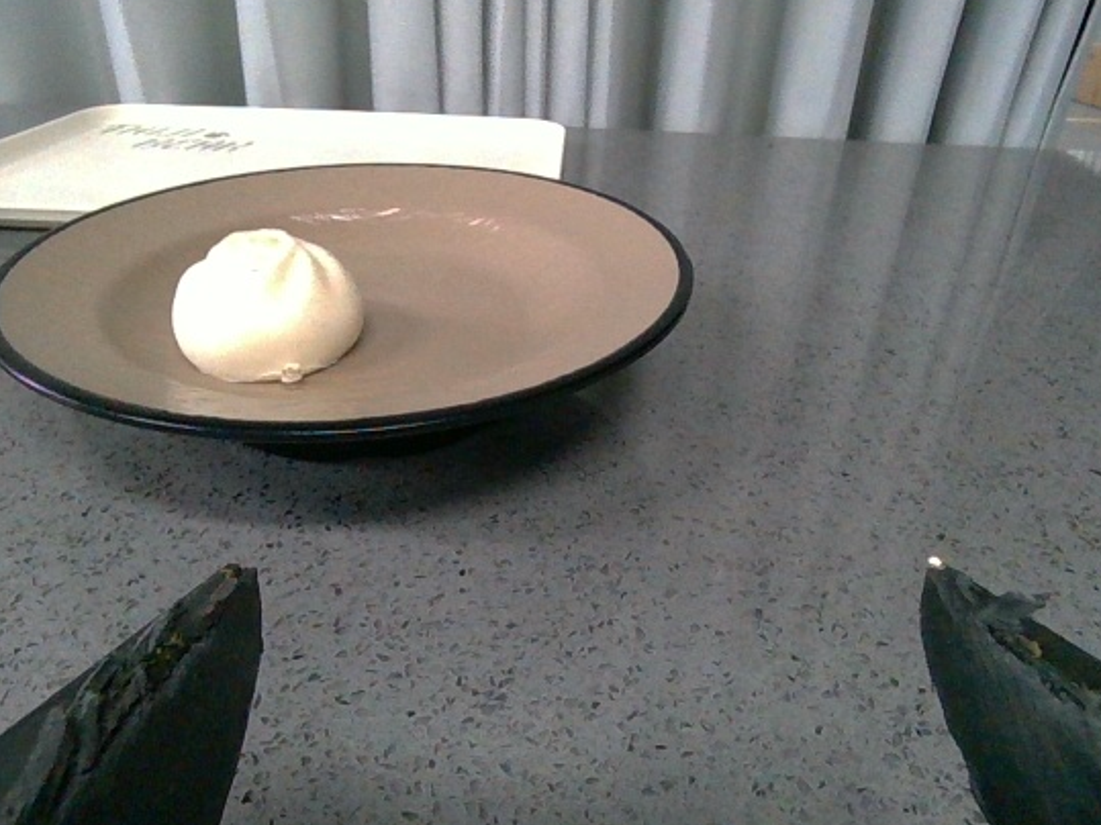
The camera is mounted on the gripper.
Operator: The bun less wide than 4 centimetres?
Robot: No.
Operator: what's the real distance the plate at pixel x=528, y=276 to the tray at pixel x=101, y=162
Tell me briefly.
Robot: Around 40.7 centimetres.
